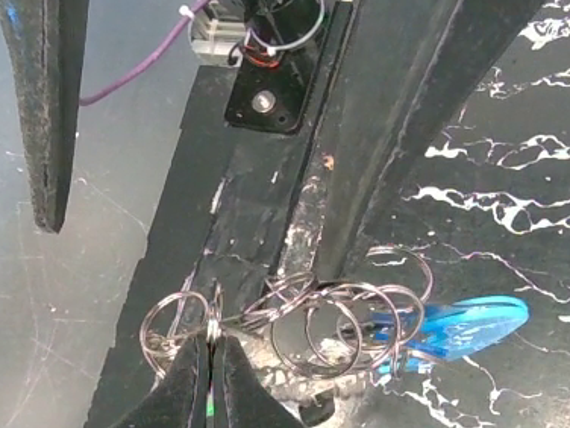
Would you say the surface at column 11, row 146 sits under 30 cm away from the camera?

no

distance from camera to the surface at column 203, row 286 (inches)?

19.3 in

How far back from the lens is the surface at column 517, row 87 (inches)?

18.5 in

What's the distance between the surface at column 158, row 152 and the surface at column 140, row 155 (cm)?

1.9 cm

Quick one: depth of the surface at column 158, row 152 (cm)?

54.6 cm

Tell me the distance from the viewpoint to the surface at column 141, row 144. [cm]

55.4 cm

